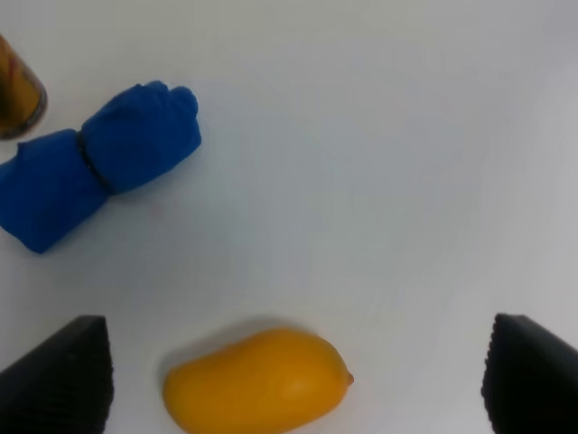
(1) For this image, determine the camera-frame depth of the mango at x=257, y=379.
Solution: 35 cm.
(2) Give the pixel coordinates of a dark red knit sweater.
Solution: No dark red knit sweater in this image.
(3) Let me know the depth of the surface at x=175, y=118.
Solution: 40 cm.
